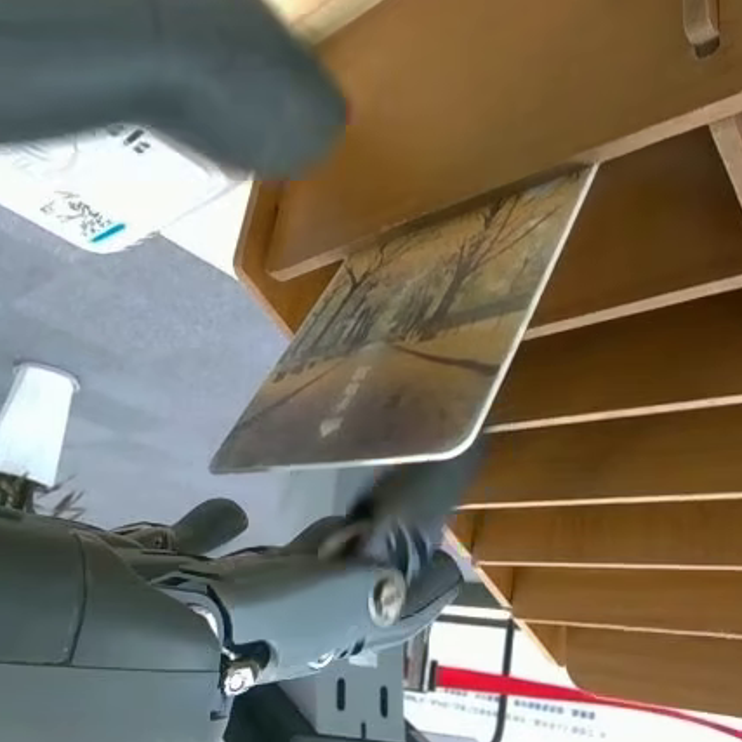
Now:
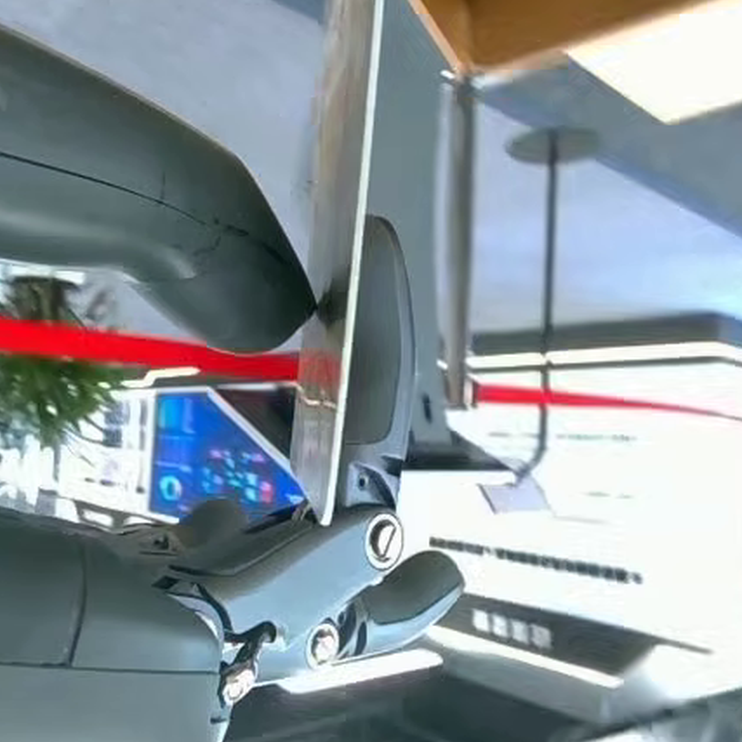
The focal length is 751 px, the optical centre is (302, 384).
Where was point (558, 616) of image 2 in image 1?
out of view
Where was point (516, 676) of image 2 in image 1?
out of view
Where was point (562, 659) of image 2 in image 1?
out of view
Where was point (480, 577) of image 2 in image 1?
out of view
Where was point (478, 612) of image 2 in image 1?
out of view
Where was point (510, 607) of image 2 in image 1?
out of view
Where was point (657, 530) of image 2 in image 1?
out of view
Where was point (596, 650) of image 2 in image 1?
out of view
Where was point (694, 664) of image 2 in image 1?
out of view
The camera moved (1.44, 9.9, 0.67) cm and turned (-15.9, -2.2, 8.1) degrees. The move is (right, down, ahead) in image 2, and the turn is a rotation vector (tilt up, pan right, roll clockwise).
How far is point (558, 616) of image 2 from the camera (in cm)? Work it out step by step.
In image 1: out of view, so can't triangulate
Estimated depth ≈ 546.9 cm
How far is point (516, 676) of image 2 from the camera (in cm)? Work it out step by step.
In image 1: out of view, so can't triangulate
Estimated depth ≈ 565.5 cm
